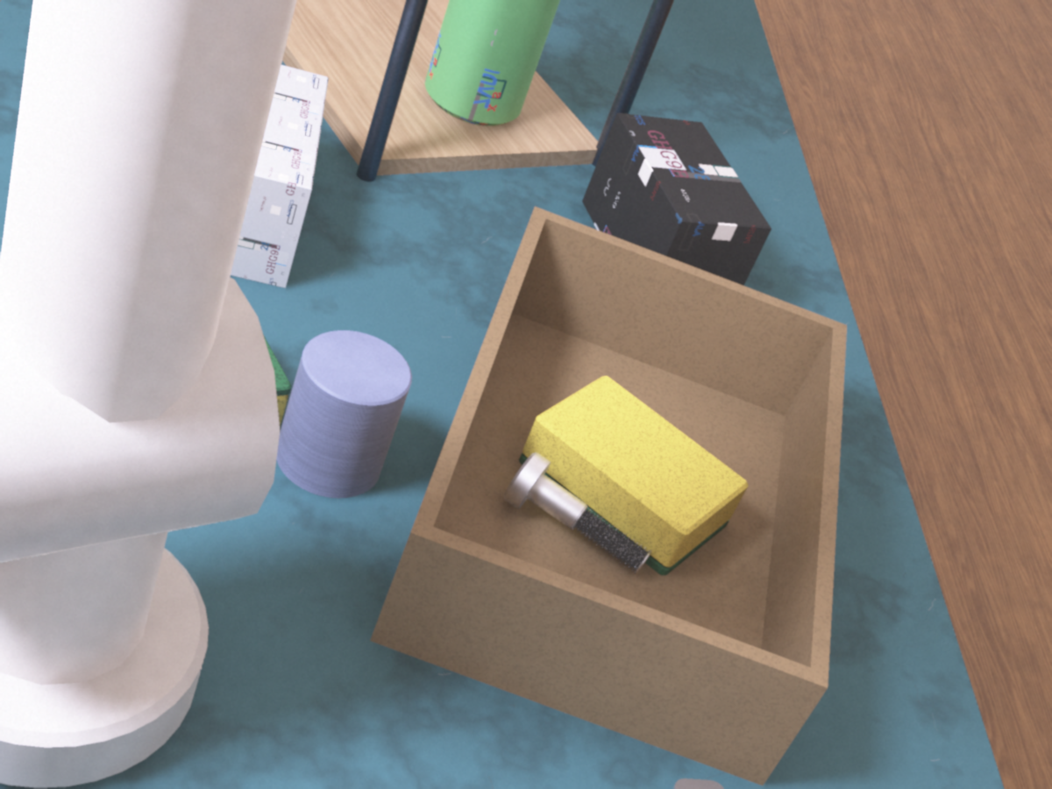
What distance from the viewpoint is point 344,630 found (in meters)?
0.755

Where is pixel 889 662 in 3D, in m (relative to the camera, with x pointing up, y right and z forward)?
(-0.144, 0.195, 0.855)

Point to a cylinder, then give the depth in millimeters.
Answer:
(342,413), 781 millimeters

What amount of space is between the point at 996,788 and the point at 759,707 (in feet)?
0.532

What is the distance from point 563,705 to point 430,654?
67 mm

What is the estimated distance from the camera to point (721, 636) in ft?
2.364

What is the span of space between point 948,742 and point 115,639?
0.432m

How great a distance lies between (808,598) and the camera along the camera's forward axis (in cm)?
77.1

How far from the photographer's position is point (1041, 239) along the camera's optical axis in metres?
2.953

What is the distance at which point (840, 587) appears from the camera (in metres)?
0.888

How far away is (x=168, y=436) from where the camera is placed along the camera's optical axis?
56.4 cm

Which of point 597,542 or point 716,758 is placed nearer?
point 716,758

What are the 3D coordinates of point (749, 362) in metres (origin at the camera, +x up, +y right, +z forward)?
(0.020, 0.136, 0.973)

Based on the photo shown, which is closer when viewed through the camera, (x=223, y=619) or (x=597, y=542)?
(x=223, y=619)

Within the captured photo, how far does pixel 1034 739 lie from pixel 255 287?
4.438ft

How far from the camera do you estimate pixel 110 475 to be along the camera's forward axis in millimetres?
557

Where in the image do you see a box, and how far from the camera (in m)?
(675, 196), 1.008 m

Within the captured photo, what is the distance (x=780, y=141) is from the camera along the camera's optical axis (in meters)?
1.280

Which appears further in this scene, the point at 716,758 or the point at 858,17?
the point at 858,17
